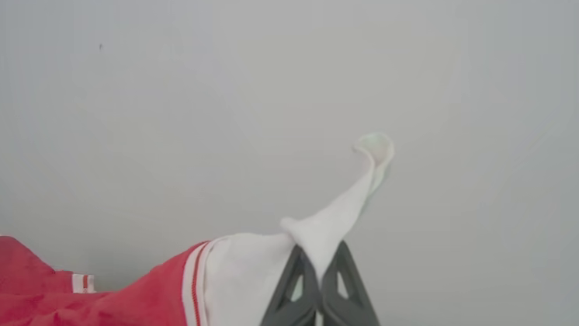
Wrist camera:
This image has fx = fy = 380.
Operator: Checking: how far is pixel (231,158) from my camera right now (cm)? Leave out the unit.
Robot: 53.3
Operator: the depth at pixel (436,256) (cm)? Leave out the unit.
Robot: 49.5
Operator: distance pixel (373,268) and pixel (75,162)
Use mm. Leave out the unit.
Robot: 512
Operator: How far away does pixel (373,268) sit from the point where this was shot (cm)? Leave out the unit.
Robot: 54.0
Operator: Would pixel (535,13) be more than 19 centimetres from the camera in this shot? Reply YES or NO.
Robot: YES.
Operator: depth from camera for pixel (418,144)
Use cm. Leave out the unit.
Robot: 43.0
